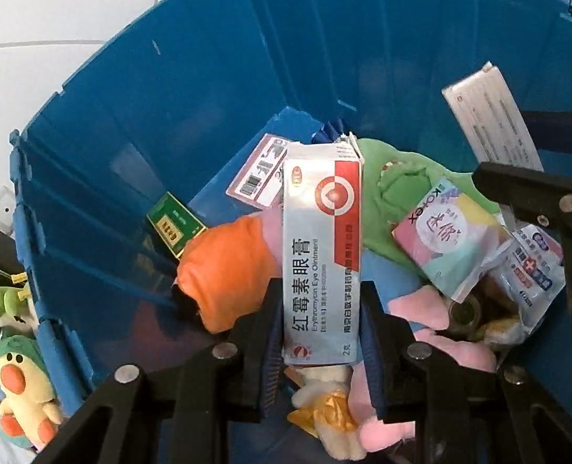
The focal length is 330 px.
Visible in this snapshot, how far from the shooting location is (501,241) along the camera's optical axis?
22.3 centimetres

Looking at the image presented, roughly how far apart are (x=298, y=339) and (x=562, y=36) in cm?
28.0

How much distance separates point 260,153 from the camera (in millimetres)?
459

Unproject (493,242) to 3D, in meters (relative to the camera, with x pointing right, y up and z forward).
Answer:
(0.166, -0.011, 0.223)

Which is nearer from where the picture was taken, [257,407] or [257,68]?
[257,407]

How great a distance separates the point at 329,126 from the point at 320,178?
1.369 feet

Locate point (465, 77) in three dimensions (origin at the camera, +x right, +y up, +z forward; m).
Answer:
(0.171, 0.149, 0.253)

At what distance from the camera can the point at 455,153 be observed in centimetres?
34.1

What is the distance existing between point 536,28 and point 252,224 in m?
0.320

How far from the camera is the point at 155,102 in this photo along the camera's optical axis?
15.50 inches

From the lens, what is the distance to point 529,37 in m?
0.170

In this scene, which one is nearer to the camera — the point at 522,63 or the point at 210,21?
the point at 522,63

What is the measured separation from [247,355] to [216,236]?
0.237 m

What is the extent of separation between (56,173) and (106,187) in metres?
0.103

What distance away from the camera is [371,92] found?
37.4cm

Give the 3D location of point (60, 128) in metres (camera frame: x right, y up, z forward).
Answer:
(-0.285, 0.120, 0.318)

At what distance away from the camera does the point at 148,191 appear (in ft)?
1.515

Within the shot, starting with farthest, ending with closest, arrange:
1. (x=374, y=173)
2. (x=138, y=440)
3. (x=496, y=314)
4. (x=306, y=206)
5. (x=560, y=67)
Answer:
1. (x=374, y=173)
2. (x=496, y=314)
3. (x=560, y=67)
4. (x=306, y=206)
5. (x=138, y=440)

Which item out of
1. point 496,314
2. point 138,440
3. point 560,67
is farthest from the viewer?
point 496,314

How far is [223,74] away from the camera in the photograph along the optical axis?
1.433 ft

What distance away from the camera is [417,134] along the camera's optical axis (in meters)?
0.367

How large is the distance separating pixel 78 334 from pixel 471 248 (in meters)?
0.273

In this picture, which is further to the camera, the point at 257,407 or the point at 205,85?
the point at 205,85
